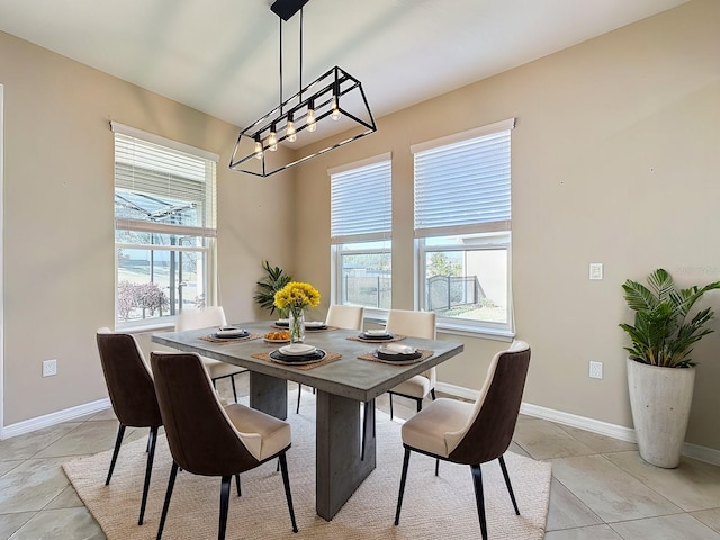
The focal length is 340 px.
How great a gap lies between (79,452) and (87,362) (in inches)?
36.2

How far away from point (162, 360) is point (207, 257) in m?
2.83

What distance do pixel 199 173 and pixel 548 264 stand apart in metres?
3.62

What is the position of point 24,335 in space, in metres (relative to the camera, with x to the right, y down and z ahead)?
(-2.55, 0.50, 2.59)

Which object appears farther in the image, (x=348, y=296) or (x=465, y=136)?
(x=348, y=296)

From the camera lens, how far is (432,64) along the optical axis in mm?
2875

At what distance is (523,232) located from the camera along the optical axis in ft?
9.59

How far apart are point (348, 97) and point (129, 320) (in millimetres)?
3077

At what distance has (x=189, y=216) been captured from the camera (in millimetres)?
3689

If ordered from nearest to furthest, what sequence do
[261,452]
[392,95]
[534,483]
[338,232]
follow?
[261,452]
[534,483]
[392,95]
[338,232]

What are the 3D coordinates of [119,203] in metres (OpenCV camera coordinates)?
(-2.24, -0.62, 3.17)

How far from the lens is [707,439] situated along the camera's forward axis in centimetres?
217

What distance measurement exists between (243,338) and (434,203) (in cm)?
222

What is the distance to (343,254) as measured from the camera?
4320 mm

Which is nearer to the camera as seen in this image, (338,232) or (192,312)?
(192,312)

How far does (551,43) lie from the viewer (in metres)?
2.61

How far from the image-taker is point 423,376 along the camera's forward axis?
2410 millimetres

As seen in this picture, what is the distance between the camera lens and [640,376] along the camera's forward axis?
2.13m

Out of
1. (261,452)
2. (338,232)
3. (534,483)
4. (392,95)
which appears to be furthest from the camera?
(338,232)

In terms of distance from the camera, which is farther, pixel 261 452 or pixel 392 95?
pixel 392 95

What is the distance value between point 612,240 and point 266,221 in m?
3.63

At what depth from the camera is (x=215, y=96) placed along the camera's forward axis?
3.41 metres

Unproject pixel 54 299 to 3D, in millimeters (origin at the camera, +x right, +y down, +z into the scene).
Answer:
(-2457, 240, 2740)
